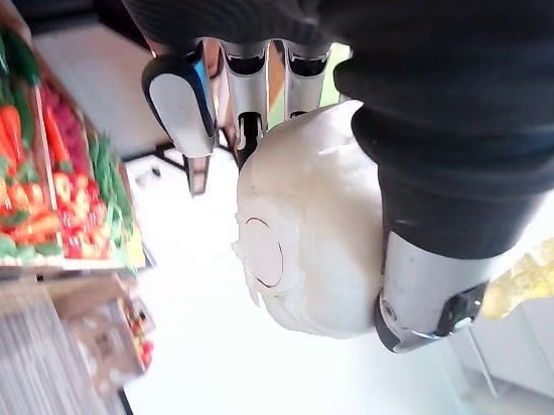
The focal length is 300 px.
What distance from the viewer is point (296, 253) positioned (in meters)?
0.103

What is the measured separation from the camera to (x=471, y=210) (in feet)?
0.200

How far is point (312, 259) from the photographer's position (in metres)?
0.100

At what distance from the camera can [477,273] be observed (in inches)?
2.82

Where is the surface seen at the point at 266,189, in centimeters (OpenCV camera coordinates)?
(-0.4, -0.6, 10.9)

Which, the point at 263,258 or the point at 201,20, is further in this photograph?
the point at 263,258

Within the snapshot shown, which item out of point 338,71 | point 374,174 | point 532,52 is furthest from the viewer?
point 374,174

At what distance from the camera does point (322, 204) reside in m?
0.096

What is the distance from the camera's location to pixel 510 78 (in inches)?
1.71

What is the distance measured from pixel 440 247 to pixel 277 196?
0.054 metres

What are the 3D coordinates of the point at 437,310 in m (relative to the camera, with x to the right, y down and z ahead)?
(0.043, 0.028, 0.081)

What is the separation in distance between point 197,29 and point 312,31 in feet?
0.103

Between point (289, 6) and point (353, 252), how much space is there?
0.218ft

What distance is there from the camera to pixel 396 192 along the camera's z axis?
6.7 cm

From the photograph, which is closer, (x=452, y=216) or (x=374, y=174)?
(x=452, y=216)

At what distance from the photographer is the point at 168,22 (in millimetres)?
83

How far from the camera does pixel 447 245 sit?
68 mm

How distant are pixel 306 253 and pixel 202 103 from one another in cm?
6.6

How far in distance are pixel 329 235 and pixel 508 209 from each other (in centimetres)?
4.7

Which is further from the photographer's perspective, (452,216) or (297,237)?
(297,237)

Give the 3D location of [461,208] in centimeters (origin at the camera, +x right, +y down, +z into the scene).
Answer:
(3.8, 0.0, 6.1)

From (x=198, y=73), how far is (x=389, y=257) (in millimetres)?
84

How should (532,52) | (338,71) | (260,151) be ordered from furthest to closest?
(260,151) > (338,71) > (532,52)
